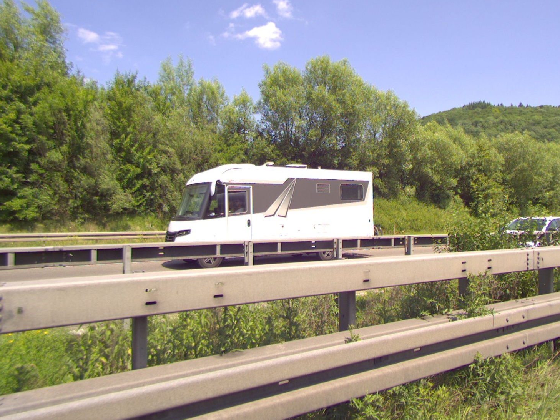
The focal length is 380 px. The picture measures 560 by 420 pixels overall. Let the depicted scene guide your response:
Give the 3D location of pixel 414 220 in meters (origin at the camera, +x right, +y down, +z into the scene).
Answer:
(11.23, 0.86, 31.28)

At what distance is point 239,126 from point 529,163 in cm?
3402

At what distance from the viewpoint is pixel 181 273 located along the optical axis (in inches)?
362

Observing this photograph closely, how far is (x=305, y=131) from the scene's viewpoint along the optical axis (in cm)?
3212

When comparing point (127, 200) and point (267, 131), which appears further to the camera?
point (267, 131)

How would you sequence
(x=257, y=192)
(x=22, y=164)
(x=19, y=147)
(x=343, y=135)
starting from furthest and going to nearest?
(x=343, y=135)
(x=22, y=164)
(x=19, y=147)
(x=257, y=192)

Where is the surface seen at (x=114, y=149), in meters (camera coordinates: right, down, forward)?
(-9.89, -3.47, 22.97)

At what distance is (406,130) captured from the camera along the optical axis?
3322 centimetres

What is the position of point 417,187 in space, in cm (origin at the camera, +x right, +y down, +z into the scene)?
(1423, -225, 3866)

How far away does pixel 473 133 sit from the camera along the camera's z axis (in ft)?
147

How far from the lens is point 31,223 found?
19.6m

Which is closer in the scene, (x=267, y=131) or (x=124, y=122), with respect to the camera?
(x=124, y=122)

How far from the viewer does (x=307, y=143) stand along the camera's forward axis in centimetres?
2897

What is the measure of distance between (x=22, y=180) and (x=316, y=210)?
20.0 m

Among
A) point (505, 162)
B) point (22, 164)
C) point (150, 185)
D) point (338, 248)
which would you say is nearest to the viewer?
point (338, 248)

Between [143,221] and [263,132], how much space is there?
12.6 m

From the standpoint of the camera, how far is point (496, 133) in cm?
4362

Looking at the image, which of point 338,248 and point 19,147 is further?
point 19,147

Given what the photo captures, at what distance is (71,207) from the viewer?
21.1 meters

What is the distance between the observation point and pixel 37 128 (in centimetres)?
1968

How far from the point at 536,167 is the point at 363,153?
25.2 m

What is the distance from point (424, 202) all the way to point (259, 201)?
28.2 meters

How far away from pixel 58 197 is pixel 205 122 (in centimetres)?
958
